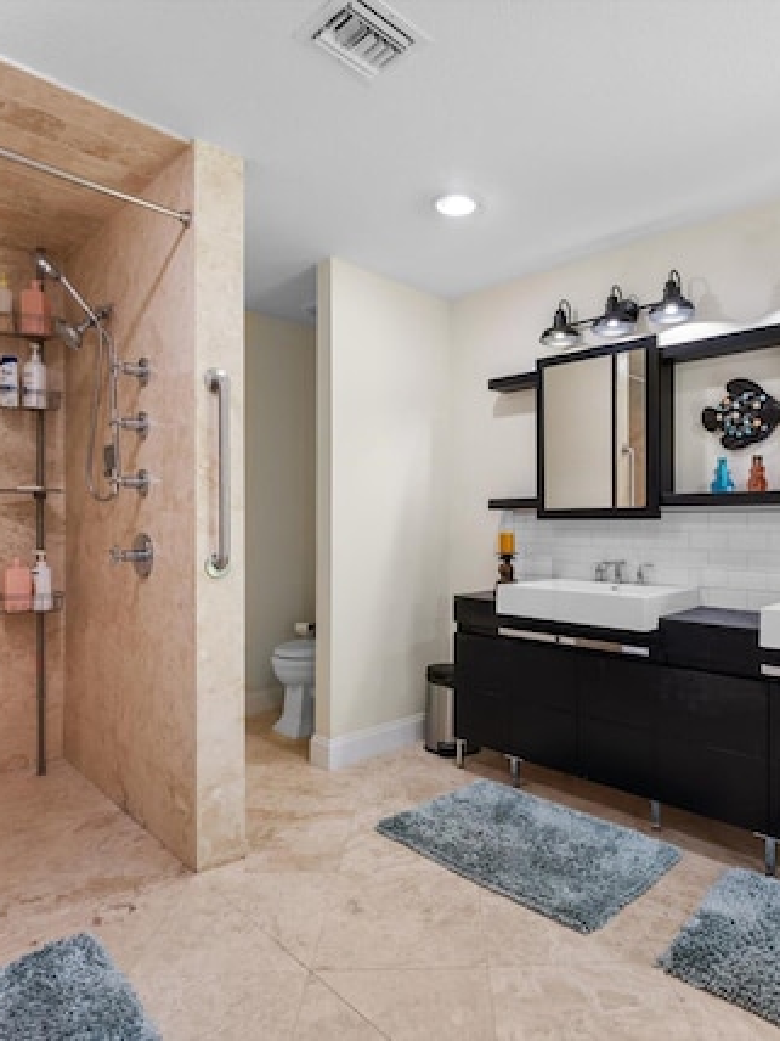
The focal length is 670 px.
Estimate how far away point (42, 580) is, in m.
2.90
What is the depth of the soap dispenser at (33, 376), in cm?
292.8
